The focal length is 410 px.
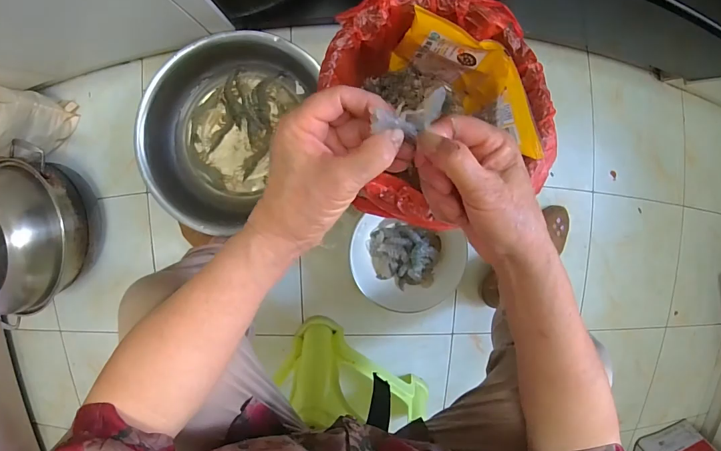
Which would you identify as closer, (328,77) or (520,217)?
(520,217)

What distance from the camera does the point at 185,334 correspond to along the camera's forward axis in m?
0.259

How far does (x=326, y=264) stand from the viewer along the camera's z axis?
0.731m

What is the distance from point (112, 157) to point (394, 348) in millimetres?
681

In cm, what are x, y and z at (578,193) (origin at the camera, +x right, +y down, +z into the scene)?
(44.1, -8.2, 75.2)

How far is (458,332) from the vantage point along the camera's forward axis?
0.783 meters

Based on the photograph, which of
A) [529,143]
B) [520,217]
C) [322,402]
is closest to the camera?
[520,217]

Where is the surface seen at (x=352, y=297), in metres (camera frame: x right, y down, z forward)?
(-0.015, 0.133, 0.752)

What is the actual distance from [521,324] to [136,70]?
79.0 centimetres

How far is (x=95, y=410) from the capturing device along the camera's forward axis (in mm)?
238

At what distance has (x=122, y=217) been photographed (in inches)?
28.81

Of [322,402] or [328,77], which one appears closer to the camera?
[328,77]

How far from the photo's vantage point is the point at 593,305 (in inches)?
30.79

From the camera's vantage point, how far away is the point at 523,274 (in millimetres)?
275

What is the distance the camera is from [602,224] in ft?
2.502

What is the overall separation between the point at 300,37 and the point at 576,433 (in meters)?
0.721

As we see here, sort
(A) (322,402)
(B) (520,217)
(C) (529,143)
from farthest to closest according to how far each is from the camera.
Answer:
1. (A) (322,402)
2. (C) (529,143)
3. (B) (520,217)

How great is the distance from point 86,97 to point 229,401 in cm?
70.5

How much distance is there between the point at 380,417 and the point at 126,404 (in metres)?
0.290

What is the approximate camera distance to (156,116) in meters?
0.633

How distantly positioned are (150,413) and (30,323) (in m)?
0.772

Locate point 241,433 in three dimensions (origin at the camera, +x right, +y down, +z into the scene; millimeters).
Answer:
(-118, 207, 363)
